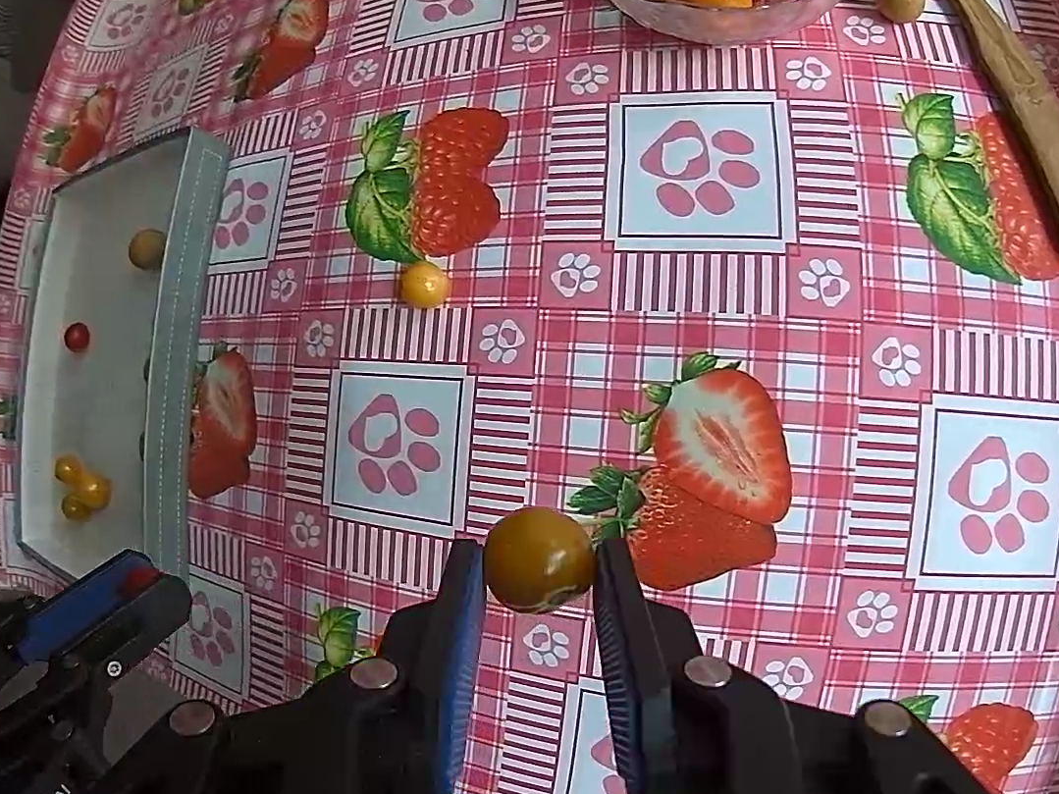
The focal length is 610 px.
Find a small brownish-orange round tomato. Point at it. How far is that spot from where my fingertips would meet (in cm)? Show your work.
Where the fingertips would meet: at (540, 573), depth ≈ 12.9 cm
Small brownish-orange round tomato: at (537, 550), depth ≈ 11.0 cm
Ahead = object depth - fingertip depth = 11.0 - 12.9 = -1.9 cm
Right of the fingertips ≈ -0.1 cm
Down from the fingertips ≈ -1.0 cm
Total distance = sqrt(ahead^2 + right^2 + down^2) = sqrt((-1.9)^2 + (-0.1)^2 + (-1.0)^2) = 2.1 cm
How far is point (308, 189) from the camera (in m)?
0.292
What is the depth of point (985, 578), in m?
0.176
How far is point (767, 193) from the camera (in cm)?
21.4
